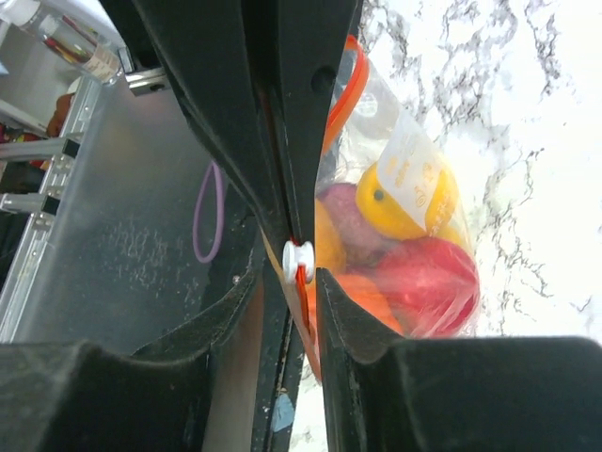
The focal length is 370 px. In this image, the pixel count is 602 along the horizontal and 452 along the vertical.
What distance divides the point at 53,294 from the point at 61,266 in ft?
0.158

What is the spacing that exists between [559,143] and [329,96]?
35.6 cm

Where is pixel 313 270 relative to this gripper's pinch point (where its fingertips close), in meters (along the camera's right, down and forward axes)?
(0.010, -0.003, -0.008)

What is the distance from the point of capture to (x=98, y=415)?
0.119ft

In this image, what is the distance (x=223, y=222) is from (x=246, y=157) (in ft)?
1.321

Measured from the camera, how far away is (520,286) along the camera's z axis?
0.340 m

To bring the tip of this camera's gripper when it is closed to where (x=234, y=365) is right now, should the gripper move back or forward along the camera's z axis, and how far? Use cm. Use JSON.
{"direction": "back", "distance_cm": 6.3}

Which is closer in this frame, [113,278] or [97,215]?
[113,278]

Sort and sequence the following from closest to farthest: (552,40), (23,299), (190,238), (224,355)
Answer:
(224,355)
(552,40)
(190,238)
(23,299)

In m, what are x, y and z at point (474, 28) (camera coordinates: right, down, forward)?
(0.206, -0.239, 0.439)

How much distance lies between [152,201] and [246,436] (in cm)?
53.7

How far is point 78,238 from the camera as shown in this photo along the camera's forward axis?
63.1 centimetres

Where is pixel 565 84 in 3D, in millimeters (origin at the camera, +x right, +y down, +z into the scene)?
(271, -148, 377)

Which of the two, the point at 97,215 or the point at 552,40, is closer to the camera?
the point at 552,40

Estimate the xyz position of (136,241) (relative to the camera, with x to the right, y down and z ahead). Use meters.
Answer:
(-0.257, 0.021, 0.567)

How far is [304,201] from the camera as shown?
13.0 centimetres

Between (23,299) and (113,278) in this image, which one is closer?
(113,278)

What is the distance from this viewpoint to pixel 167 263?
1.727 feet

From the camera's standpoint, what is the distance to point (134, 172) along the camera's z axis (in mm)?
620

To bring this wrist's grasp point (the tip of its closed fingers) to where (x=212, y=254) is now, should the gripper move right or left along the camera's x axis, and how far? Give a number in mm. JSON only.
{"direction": "left", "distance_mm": 99}

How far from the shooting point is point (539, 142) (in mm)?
370

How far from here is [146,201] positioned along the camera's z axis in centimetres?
58.5

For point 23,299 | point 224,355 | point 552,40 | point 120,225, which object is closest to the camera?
point 224,355

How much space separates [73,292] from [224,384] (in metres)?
0.633

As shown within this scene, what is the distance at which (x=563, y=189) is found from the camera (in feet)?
1.144

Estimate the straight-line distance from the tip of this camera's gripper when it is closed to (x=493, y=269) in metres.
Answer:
0.279

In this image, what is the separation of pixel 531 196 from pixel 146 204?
52.4 centimetres
